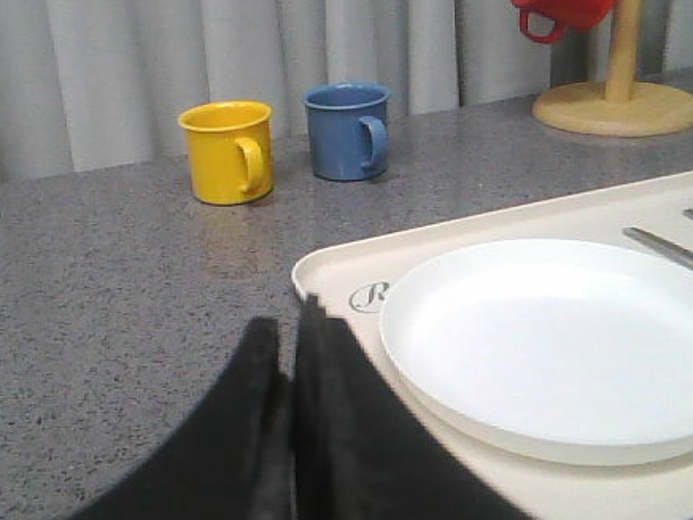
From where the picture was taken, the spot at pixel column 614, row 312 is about 44.5 cm away.
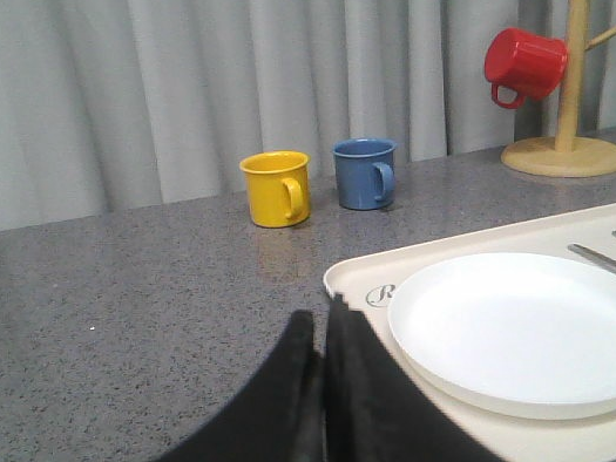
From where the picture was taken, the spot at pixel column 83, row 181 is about 71.7 cm away.
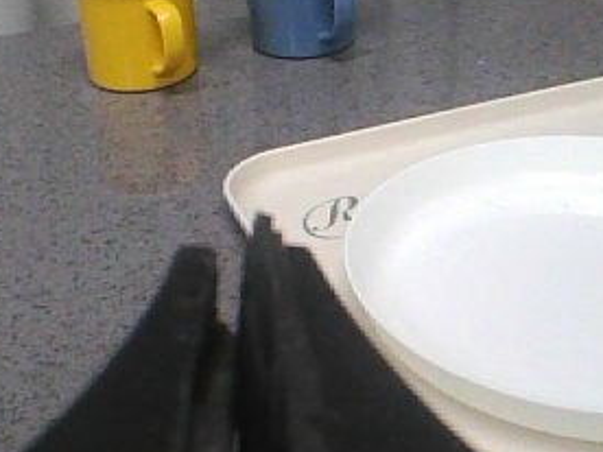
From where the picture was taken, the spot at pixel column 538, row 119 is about 55.3 cm away.
